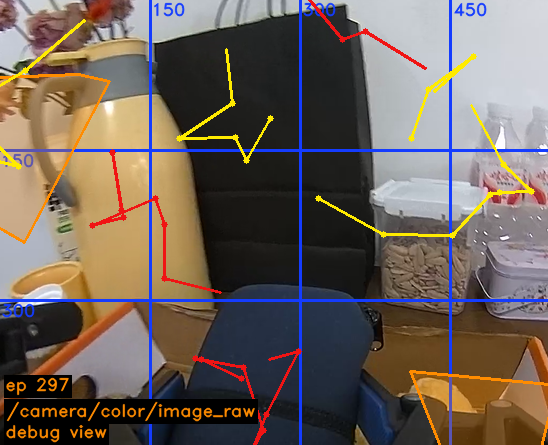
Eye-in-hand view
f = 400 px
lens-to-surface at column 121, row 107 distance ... 35.2 cm.
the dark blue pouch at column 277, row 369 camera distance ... 11.5 cm.
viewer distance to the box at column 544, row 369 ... 18.7 cm.
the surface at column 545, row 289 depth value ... 34.9 cm.
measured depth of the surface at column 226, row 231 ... 48.9 cm.
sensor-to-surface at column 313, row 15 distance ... 37.2 cm.
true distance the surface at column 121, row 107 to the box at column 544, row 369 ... 40.1 cm.
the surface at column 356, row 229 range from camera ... 42.5 cm.
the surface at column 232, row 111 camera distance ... 44.9 cm.
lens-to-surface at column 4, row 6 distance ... 40.7 cm.
